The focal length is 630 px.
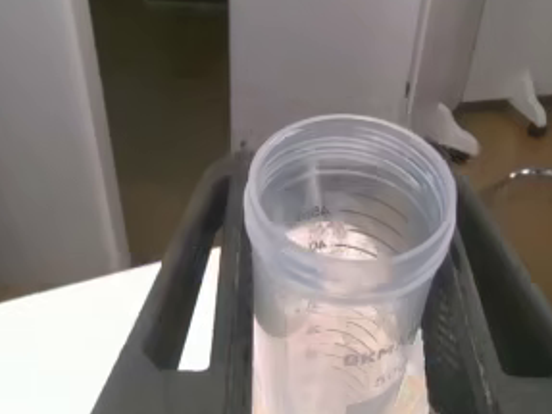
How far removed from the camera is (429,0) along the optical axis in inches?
48.50

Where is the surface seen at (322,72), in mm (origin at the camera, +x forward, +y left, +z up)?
(1332, -99, 287)

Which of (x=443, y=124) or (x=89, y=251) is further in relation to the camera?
(x=443, y=124)

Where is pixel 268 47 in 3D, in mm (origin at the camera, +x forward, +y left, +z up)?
(1276, 15, 326)

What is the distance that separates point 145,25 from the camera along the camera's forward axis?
2190 mm

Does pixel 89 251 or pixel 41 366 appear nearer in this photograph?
pixel 41 366

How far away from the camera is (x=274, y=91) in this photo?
4.418 ft

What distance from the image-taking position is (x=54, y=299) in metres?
0.299

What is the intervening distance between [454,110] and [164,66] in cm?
90.3

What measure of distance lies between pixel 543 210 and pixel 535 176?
0.318 ft

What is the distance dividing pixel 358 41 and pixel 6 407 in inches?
45.66

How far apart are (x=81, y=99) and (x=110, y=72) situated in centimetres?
116.1

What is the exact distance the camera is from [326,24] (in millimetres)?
1264

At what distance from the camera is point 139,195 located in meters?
1.505

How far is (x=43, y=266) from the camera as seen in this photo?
3.598 ft

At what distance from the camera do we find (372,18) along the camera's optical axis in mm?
1266

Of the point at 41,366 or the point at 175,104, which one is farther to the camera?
the point at 175,104

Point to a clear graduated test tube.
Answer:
(347, 268)
